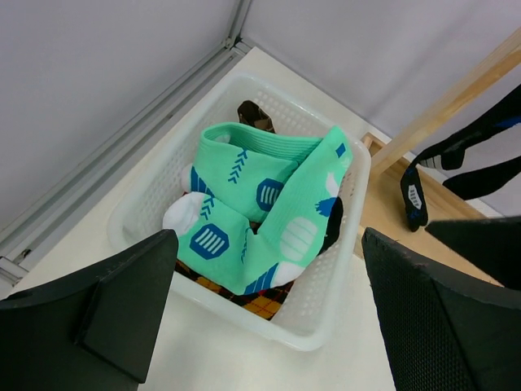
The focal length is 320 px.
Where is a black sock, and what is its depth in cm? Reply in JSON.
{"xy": [409, 183], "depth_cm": 59.2}
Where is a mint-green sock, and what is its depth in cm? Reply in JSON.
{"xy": [245, 173], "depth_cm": 40.9}
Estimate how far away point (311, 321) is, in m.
0.35
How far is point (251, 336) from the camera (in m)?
0.41
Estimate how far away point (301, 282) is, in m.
0.42
